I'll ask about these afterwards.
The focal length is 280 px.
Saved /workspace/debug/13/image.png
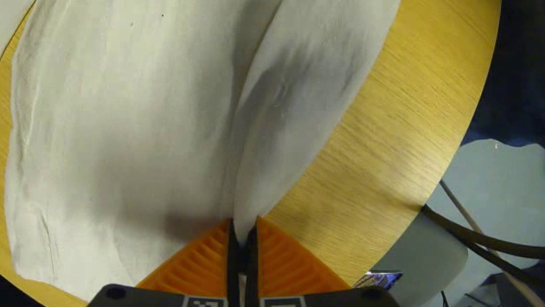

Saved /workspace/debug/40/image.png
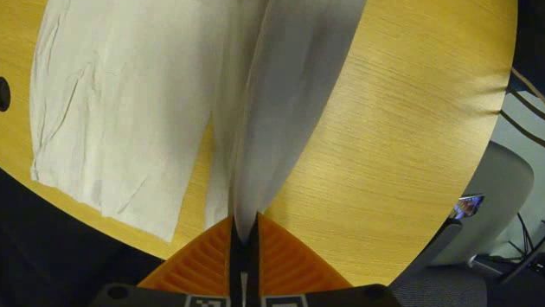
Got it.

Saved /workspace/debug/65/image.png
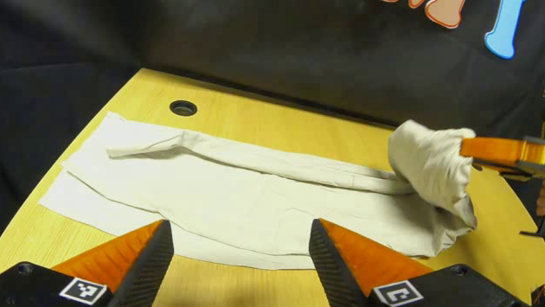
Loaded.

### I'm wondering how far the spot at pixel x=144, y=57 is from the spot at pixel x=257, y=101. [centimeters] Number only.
28.1

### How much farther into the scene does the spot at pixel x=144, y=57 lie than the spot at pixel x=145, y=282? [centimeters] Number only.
41.6

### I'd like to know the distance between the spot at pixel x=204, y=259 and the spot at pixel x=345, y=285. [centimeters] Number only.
23.8

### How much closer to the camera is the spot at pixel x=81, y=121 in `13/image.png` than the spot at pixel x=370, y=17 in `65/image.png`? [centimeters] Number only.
34.9

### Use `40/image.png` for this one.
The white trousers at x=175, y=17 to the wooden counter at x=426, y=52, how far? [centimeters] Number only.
21.9

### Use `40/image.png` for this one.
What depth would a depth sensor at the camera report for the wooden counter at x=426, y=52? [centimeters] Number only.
19.8

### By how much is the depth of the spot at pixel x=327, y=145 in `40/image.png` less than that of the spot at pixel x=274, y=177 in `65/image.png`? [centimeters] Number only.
20.0

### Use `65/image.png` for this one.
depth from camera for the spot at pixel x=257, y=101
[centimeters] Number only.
61.9

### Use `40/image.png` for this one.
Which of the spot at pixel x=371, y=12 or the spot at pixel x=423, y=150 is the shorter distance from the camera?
spot at pixel x=371, y=12

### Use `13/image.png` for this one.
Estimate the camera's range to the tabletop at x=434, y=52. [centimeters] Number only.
13.0

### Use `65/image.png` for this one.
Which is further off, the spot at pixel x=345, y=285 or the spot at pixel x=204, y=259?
spot at pixel x=204, y=259

